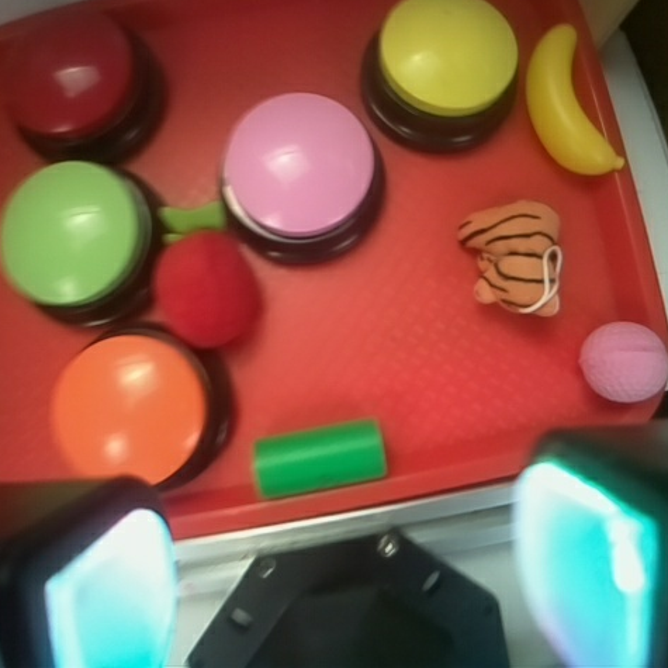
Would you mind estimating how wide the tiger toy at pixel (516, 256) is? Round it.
I'd estimate 4 centimeters.

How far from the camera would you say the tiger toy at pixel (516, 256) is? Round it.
24 centimeters, roughly.

